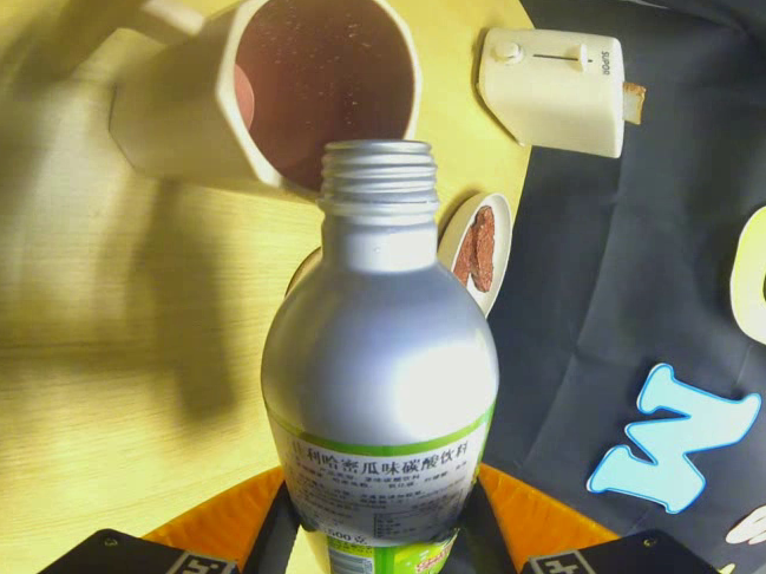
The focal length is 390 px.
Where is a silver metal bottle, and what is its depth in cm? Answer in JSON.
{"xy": [381, 347], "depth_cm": 7.8}
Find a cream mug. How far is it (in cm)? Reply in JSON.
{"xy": [183, 117], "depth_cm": 8.2}
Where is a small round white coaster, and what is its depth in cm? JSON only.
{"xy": [503, 232], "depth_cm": 51.8}
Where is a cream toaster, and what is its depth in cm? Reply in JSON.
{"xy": [555, 90], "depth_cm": 31.1}
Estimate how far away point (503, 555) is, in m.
0.078
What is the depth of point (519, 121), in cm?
39.6
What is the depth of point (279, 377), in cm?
8.6
